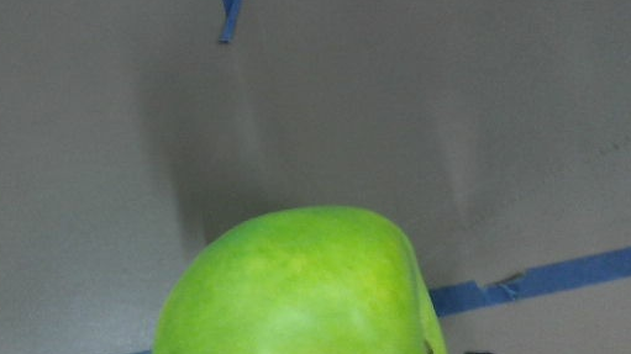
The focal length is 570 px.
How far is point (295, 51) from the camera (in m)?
0.183
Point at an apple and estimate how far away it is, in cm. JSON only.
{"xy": [300, 343], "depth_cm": 13.8}
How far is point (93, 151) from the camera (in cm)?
19.1
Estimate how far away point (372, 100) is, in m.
0.184
